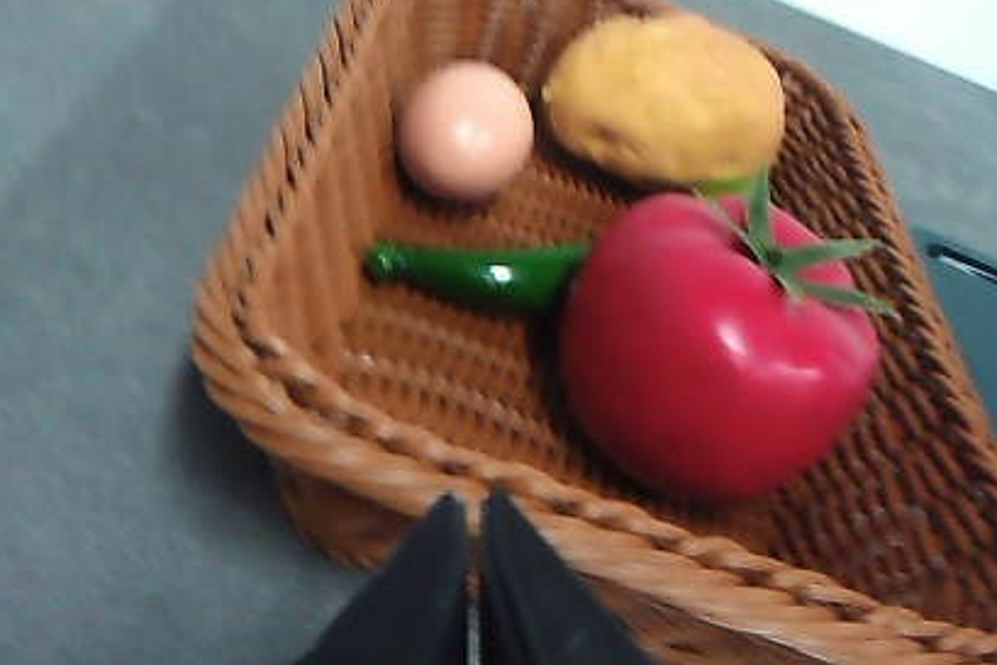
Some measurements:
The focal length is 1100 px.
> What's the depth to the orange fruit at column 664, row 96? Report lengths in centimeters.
37.8 cm
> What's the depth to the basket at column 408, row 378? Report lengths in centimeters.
29.5 cm
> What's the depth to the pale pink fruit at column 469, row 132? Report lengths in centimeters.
34.0 cm
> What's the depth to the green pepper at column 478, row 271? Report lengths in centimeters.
31.5 cm
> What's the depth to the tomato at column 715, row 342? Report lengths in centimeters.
25.3 cm
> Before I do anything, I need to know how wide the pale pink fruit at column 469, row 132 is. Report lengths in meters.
0.045 m
